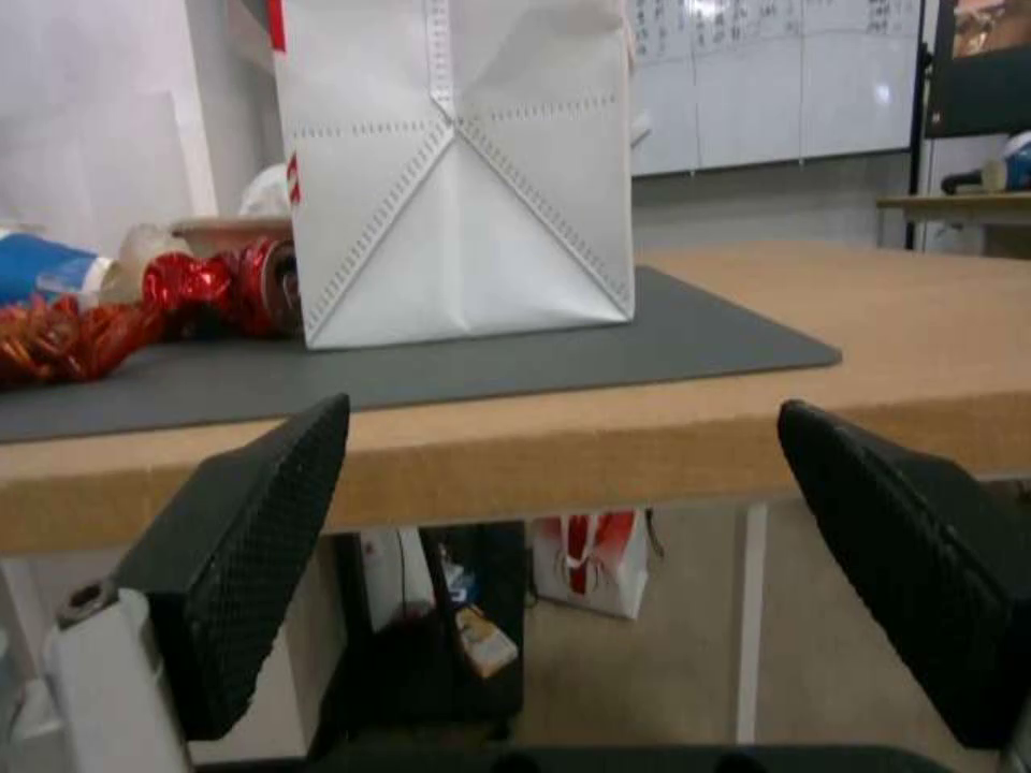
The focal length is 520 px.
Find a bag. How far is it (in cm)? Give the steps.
Location: (456, 130)
Edge pixels: (288, 174), (628, 165)
Apparent span = √((628 − 288)² + (174 − 165)²) = 340 px
Real span ≈ 19.3 cm
Depth = focal length × real span / apparent span = 520 × 19.3 / 340 = 29.5 cm
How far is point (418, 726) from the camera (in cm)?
113.2
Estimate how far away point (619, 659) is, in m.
1.273
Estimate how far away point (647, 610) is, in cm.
142.2
